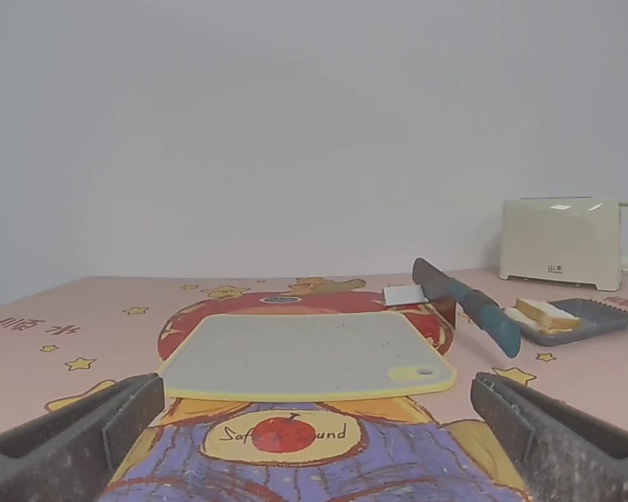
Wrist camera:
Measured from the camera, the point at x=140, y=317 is 16.9 in away.
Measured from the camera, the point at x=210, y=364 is 11.8 in away.
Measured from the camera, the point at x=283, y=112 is 26.3 in away.
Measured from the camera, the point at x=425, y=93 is 26.9 in away.
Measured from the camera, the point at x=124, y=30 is 24.1 in away.
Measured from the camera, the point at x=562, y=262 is 20.3 in away.
